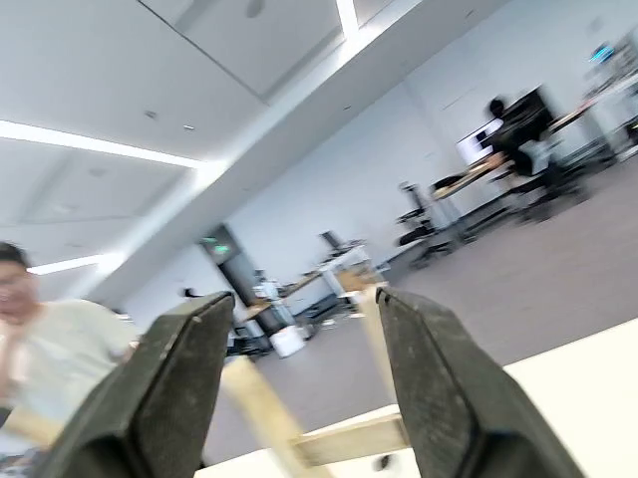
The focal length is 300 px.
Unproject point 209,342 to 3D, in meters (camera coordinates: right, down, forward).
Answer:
(-0.027, 0.020, 0.080)

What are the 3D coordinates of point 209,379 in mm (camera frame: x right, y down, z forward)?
(-27, 30, 79)

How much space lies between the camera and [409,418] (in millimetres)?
79

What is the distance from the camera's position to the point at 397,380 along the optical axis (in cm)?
8.8

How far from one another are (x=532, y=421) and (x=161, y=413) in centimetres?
6.8

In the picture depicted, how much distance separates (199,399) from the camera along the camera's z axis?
7.3cm

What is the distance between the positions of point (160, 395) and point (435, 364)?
55 millimetres

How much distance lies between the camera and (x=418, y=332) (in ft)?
0.234

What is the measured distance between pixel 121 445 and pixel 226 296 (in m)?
0.050

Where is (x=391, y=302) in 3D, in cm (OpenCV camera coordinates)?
(2.3, 1.1, 8.9)

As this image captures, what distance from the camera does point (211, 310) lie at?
0.268ft

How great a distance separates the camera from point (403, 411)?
85mm

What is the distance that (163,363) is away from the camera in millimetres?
61

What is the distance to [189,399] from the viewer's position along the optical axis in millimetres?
69

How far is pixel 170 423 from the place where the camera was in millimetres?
62
